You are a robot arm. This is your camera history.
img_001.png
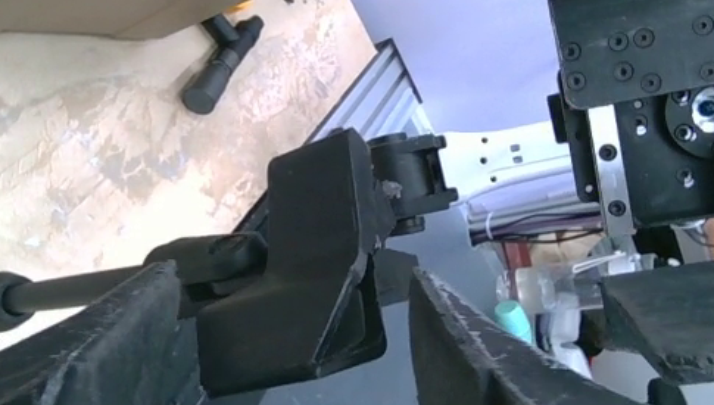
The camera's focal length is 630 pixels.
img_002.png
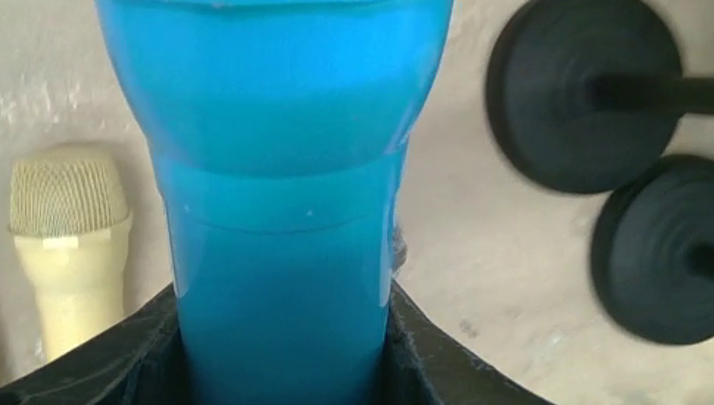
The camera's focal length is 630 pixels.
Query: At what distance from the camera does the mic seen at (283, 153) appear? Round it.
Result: Approximately 3 inches.
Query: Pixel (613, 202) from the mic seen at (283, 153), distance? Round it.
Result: Approximately 12 inches.
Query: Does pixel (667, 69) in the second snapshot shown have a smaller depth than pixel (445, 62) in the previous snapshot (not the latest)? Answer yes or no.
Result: Yes.
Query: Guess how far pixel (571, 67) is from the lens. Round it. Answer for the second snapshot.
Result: Approximately 12 inches.
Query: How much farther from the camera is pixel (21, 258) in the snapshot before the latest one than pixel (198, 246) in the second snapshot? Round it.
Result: 12 inches.
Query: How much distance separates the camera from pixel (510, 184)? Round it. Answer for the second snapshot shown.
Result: Approximately 13 inches.
